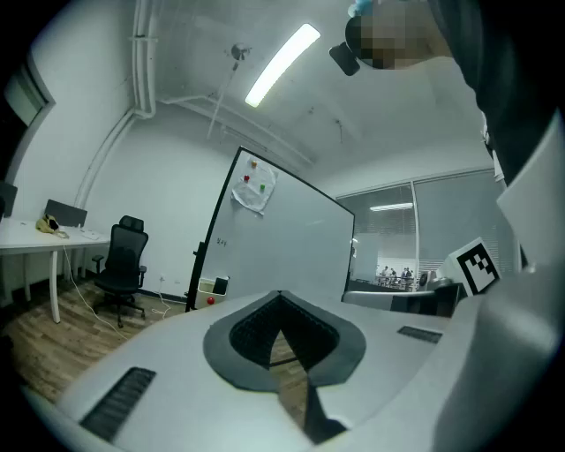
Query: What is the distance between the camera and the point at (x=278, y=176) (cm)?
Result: approx. 81.1 centimeters
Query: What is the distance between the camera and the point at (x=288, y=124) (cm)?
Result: approx. 235.9 centimeters
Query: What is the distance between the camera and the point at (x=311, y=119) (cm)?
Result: approx. 213.8 centimeters
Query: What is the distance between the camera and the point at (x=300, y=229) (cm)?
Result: approx. 86.9 centimeters
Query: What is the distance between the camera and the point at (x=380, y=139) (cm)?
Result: approx. 185.8 centimeters
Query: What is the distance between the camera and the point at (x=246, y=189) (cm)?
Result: approx. 69.6 centimeters
